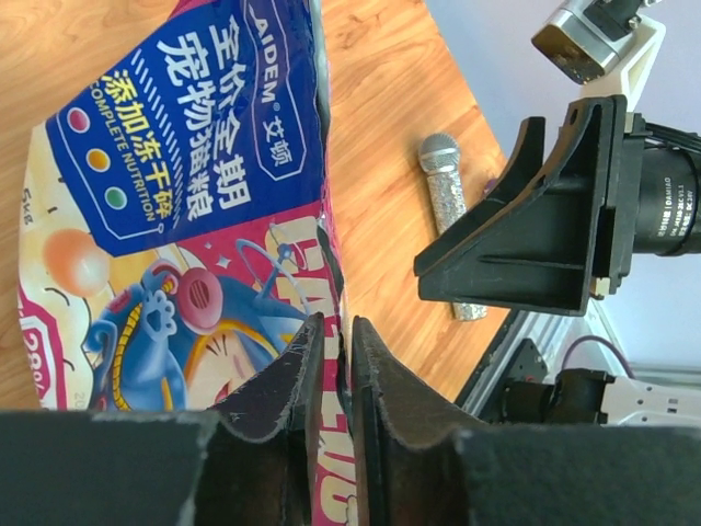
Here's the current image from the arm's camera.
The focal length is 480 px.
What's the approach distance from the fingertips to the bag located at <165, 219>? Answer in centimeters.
The bag located at <165, 219> is 9.0 centimeters ahead.
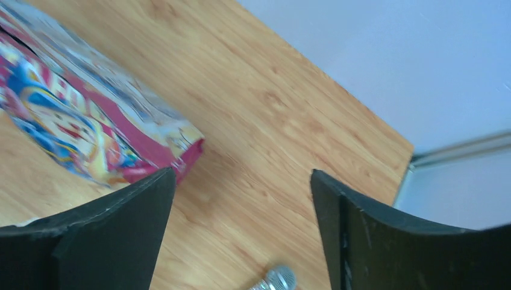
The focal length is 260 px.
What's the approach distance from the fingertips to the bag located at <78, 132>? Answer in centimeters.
The bag located at <78, 132> is 8.3 centimeters ahead.
